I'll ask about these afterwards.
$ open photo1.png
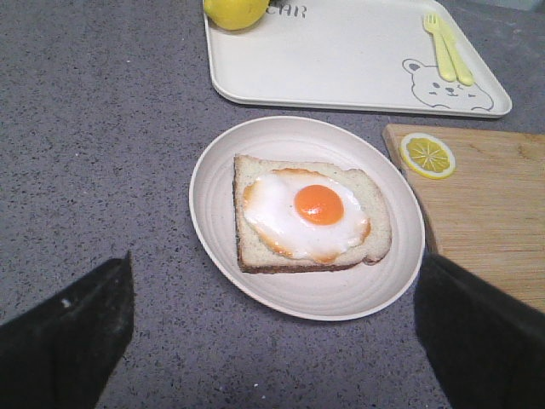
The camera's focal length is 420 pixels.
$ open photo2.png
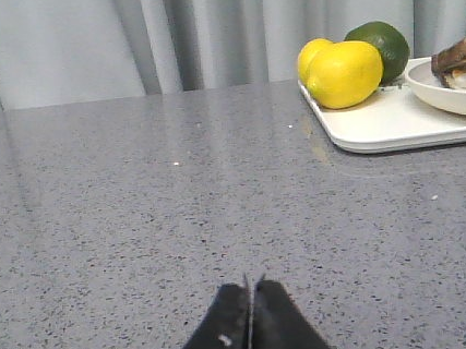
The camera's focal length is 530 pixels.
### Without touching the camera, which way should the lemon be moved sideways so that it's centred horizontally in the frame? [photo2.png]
left

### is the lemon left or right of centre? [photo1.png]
right

